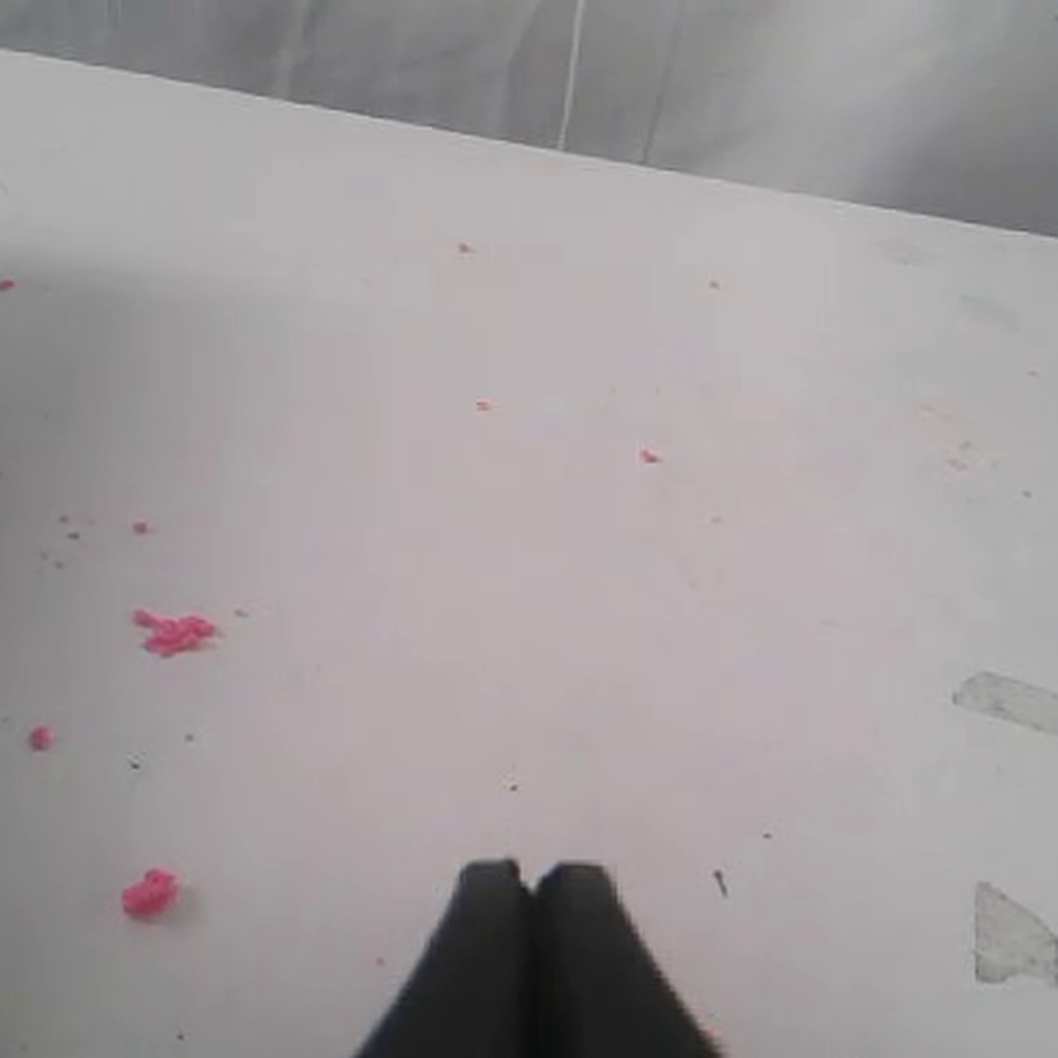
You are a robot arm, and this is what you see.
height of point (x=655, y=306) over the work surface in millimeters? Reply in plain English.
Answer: Point (x=655, y=306) is 0 millimeters above the work surface.
